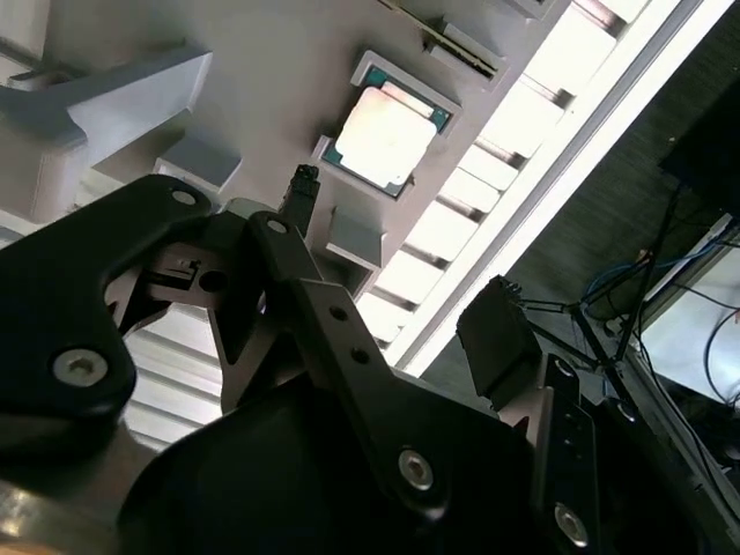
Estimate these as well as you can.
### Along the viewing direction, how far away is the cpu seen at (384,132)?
23.6 centimeters from the camera.

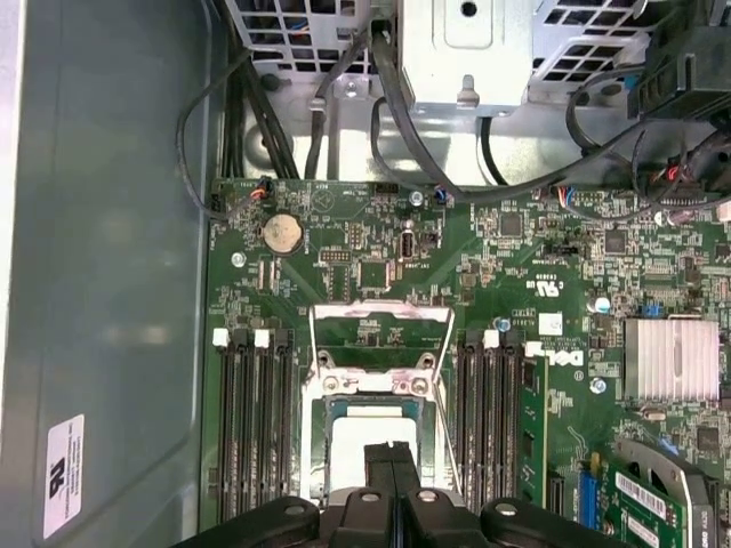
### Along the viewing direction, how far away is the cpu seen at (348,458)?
22.9 centimeters from the camera.

